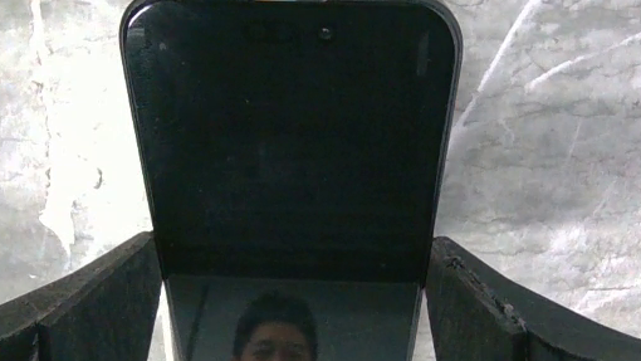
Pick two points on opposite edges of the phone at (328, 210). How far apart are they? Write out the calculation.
True span ≈ 7.1 cm
Edge pixels: (148, 205), (435, 214)
Span in the image = √((435 − 148)² + (214 − 205)²) = 287 px
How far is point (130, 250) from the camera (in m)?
0.128
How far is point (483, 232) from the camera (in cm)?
17.6
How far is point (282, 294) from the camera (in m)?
0.148
